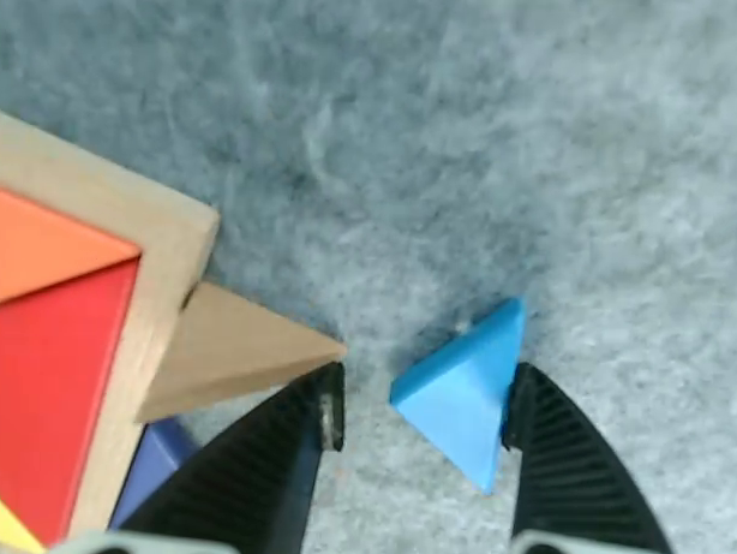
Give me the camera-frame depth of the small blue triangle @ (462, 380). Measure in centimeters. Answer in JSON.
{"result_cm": 10.8}
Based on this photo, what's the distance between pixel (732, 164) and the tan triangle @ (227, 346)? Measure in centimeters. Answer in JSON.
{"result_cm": 9.9}
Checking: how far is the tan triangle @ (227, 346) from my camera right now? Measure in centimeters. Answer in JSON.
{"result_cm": 10.9}
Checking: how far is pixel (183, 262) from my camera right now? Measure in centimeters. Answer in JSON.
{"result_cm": 10.2}
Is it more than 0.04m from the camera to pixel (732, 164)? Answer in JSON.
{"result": true}
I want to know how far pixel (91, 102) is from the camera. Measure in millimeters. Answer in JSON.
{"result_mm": 99}
